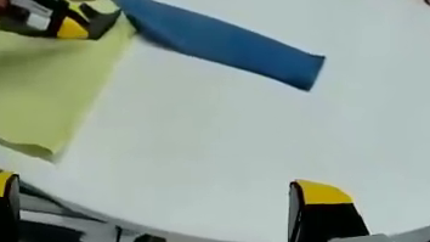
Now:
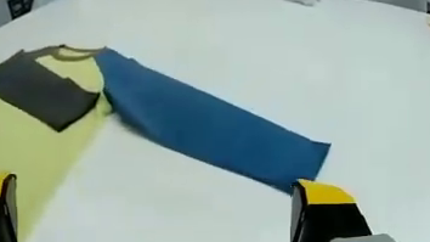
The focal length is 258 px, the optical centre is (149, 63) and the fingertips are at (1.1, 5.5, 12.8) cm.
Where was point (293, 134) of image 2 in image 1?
[292, 48]
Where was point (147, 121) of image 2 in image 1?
[173, 36]
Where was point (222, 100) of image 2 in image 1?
[231, 24]
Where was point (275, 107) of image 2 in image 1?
[276, 33]
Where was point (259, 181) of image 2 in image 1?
[269, 77]
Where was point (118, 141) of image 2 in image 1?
[145, 54]
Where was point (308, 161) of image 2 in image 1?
[307, 66]
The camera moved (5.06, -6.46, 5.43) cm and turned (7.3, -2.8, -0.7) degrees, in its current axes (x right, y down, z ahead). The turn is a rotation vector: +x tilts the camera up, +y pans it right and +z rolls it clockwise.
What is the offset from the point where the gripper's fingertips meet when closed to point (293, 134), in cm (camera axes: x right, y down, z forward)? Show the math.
In image 1: (292, 48)
Lens distortion: too large to triangulate
Depth by eye ~ 27.7 cm
Right of the camera ~ 17.9 cm
Down from the camera ~ 8.9 cm
From the fingertips = (right, down, depth) - fingertips = (17.9, 8.9, 27.7) - (1.1, 5.5, 12.8) = (16.8, 3.4, 14.9) cm
Would closing now pinch that exact spot? no
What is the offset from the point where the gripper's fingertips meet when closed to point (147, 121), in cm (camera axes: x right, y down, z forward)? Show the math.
In image 1: (173, 36)
Lens distortion: small
With the camera's turn undone = (173, 36) rotated by (-7.3, 2.8, 0.7) degrees = (186, 69)
Shift in y = 69 - 121 = -52 px
Pixels from centre = 69 - 63 = 6 px
Depth = (focal length * move down - pixels from centre * move ahead) / shift = (258 * (-6.46) - 6 * 5.43) / (-52) = (-1666.68 - 32.58) / (-52) = -1699.26 / (-52) = 32.7 cm
Right of the camera = (x - centre x) * depth / focal length = (147 - 149) * 32.7 / 258 = -0.3 cm
Down from the camera = (y - centre y) * depth / focal length = (121 - 63) * 32.7 / 258 = 7.4 cm
From the fingertips = (right, down, depth) - fingertips = (-0.3, 7.4, 32.7) - (1.1, 5.5, 12.8) = (-1.4, 1.9, 19.9) cm
Would closing now pinch that exact spot? no
